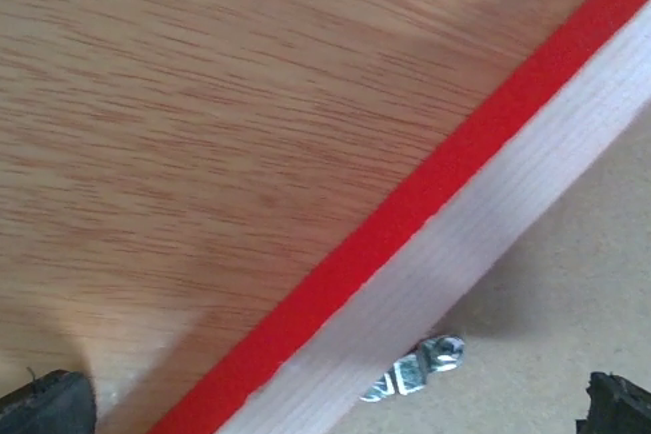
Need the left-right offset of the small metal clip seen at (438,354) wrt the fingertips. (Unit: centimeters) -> 2.2 cm to the right, roughly.
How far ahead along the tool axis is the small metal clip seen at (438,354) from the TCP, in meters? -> Roughly 0.017 m.
